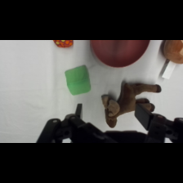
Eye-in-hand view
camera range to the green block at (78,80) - 34.2 centimeters
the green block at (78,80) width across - 7.6 centimeters
